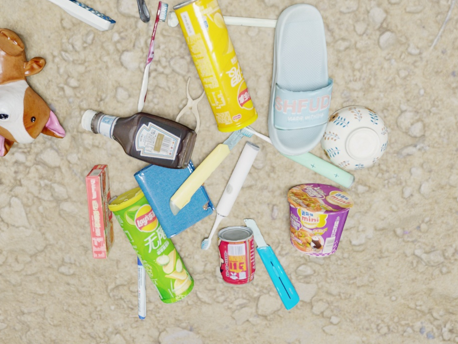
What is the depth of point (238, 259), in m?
0.800
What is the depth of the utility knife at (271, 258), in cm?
86.4
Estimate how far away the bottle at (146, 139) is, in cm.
76.1
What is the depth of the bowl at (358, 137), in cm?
77.5
